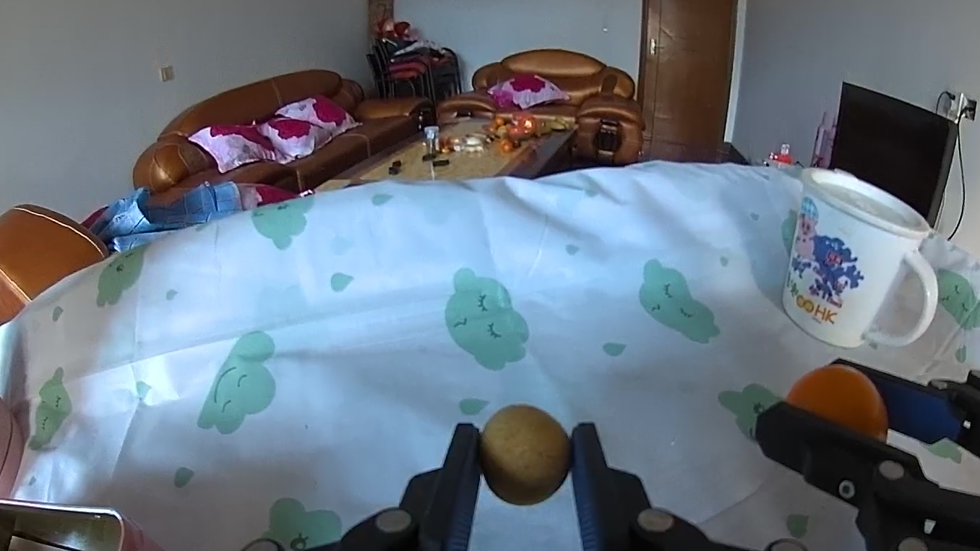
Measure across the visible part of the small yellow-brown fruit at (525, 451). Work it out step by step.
Physical size ~ 2.7 cm
Opposite edges: (525, 404), (525, 505)
Size in pixels = 505 - 404 = 101 px
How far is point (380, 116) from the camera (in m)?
2.881
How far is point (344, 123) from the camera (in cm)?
252.3
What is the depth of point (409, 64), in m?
3.227
